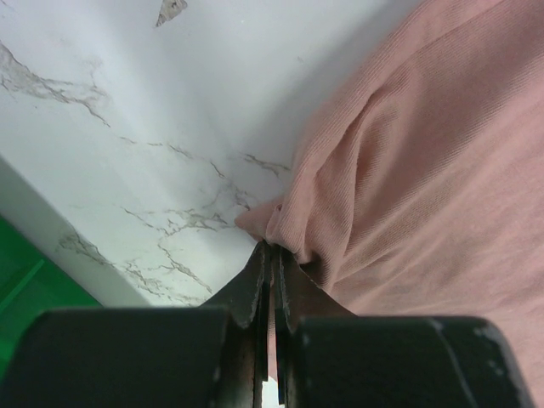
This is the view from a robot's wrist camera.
(1) So how far away from us is the spot at (445, 172) in this picture (centimeters)?
Solution: 12.6
(2) What is the range offset of the spot at (140, 286) behind the spot at (479, 166) (centimeters)?
Solution: 4.2
(3) Which is closest to the camera between the spot at (364, 193) and the spot at (137, 255)?
Solution: spot at (364, 193)
